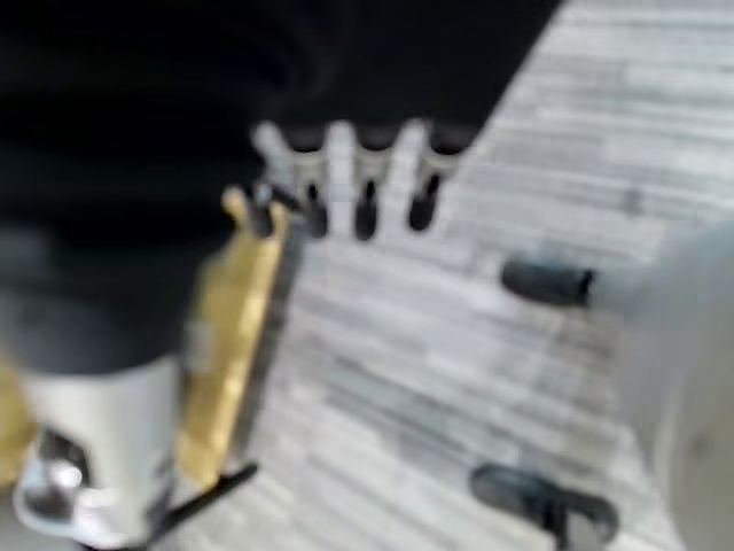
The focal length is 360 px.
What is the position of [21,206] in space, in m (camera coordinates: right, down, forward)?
(-0.055, -0.015, 0.060)

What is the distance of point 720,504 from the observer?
0.122m

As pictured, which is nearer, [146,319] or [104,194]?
[104,194]

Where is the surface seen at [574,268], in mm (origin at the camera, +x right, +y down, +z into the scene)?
(311, -35, 504)

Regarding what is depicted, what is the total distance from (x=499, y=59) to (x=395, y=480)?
0.631 metres

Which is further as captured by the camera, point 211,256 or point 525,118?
point 525,118

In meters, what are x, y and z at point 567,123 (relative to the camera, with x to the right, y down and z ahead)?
(0.312, -0.243, 0.521)

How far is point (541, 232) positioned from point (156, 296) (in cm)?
55.7

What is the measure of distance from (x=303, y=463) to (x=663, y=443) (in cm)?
59.8

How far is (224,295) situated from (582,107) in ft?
2.016

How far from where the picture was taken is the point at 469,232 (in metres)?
0.569

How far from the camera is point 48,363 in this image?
9.2cm

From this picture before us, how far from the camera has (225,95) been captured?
6.1cm

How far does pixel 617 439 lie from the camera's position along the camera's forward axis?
19.04 inches

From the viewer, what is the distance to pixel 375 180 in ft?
0.467

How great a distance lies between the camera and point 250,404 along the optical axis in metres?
0.716

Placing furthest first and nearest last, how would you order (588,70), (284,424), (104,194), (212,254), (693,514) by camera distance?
1. (284,424)
2. (588,70)
3. (693,514)
4. (212,254)
5. (104,194)

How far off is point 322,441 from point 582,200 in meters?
0.561

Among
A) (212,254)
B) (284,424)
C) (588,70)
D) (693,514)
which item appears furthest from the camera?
(284,424)

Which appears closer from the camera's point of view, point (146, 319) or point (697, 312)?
point (146, 319)

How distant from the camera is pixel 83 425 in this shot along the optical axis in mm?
114

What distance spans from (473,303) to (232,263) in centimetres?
40.0

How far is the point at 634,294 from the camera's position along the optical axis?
0.984 feet
